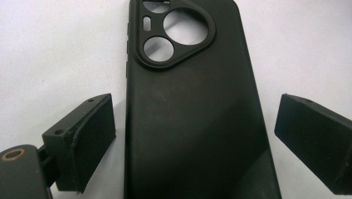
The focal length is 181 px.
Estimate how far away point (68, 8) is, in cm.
12.0
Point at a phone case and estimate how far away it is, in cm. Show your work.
Location: (195, 108)
Edges: (127, 99), (258, 99)
Size in pixels = 258 - 127 = 131 px
Actual size ≈ 7.5 cm
Depth = focal length * actual size / size in pixels = 181 * 7.5 / 131 = 10.4 cm
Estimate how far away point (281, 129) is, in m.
0.089
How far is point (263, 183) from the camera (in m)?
0.089
